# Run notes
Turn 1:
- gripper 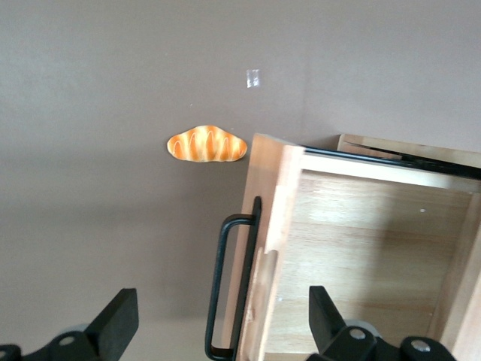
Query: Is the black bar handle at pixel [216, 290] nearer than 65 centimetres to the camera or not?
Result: Yes
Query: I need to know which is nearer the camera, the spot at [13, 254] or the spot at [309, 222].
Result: The spot at [309, 222]
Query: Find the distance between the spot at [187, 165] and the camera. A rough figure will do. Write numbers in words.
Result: Fifty-two centimetres
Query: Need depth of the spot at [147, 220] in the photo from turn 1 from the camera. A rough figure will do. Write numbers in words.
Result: Fifty-four centimetres
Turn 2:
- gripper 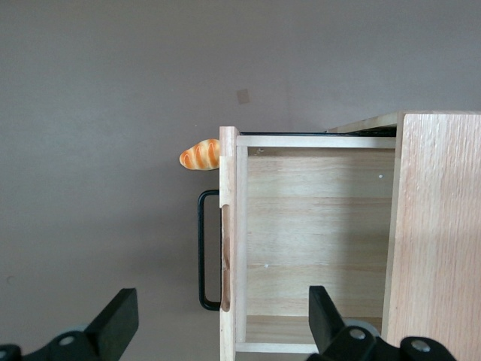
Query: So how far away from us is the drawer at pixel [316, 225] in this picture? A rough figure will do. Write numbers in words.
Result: Forty-three centimetres
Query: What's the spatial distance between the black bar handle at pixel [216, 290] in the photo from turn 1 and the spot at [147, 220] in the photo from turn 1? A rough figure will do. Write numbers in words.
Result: Twenty-nine centimetres
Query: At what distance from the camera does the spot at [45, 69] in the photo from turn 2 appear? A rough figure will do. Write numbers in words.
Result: Sixty-two centimetres
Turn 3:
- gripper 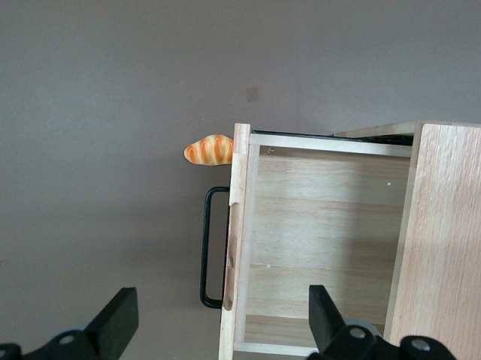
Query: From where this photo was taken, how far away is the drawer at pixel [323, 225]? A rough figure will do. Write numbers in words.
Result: Forty-three centimetres
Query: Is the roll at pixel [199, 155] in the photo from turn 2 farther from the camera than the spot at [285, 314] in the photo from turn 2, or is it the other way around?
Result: The roll at pixel [199, 155] in the photo from turn 2
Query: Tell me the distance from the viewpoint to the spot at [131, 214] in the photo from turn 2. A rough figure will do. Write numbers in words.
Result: Sixty-six centimetres
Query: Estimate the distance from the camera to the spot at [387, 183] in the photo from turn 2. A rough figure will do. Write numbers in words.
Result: Forty-two centimetres
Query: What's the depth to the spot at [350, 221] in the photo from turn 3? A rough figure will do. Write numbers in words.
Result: Forty-three centimetres
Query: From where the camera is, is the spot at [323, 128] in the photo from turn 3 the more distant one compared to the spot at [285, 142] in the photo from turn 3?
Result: Yes
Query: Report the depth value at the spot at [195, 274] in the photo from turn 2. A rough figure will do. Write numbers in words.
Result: Sixty-seven centimetres
